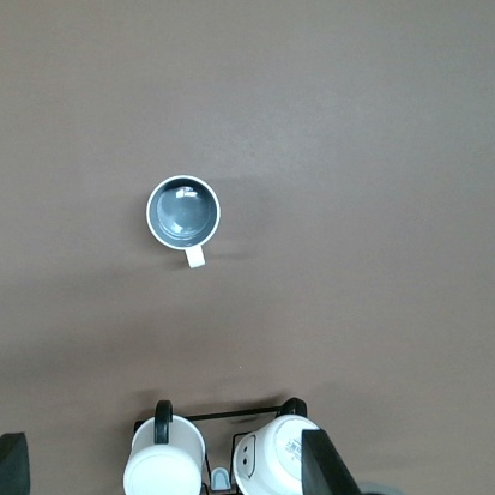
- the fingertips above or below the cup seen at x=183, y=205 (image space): below
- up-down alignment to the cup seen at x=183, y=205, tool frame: 9 cm up
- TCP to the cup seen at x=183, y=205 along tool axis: 42 cm
